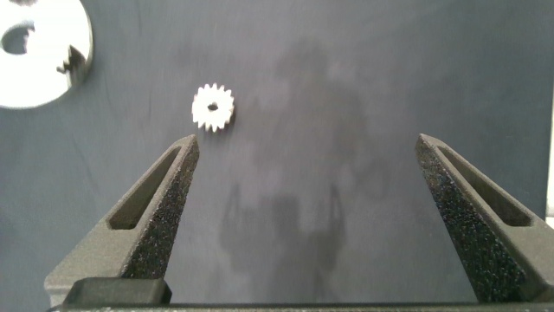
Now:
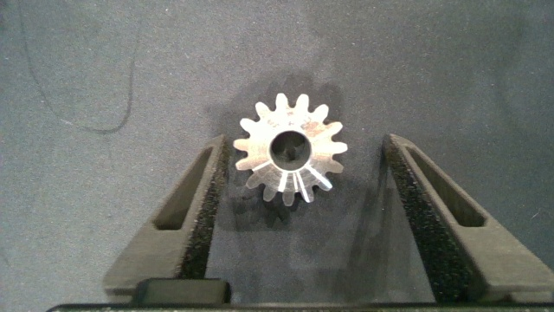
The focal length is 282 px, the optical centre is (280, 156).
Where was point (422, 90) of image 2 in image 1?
[266, 86]
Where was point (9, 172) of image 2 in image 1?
[101, 150]
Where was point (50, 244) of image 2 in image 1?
[118, 180]
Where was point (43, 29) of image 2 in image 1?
[115, 91]
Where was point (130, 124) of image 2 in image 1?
[151, 120]
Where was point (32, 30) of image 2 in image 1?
[111, 92]
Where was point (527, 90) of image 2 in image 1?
[307, 78]
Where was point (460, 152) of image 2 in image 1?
[288, 106]
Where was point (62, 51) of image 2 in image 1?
[122, 98]
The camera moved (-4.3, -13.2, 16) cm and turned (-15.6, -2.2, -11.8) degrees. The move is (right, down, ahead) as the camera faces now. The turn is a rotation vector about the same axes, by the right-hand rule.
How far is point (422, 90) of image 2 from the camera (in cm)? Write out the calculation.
In image 1: (266, 86)
Lens distortion: small
Corrected for the turn = (266, 86) rotated by (15.6, 2.2, 11.8) degrees = (301, -4)
Disparity in x = 301 - 422 = -121 px
Pixels from centre = 301 - 280 = 21 px
Depth = (focal length * move right - pixels from centre * move ahead) / disparity = (282 * (-4.3) - 21 * 16) / (-121) = (-1212.6 - 336) / (-121) = -1548.6 / (-121) = 12.8 cm
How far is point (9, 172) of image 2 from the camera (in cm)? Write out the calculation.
In image 1: (101, 150)
Lens distortion: small
Corrected for the turn = (101, 150) rotated by (15.6, 2.2, 11.8) degrees = (119, 35)
Disparity in y = 35 - 172 = -137 px
Pixels from centre = 35 - 156 = -121 px
Depth = (focal length * move down - pixels from centre * move ahead) / disparity = (282 * (-13.2) - (-121) * 16) / (-137) = (-3722.4 - (-1936)) / (-137) = -1786.4 / (-137) = 13.0 cm
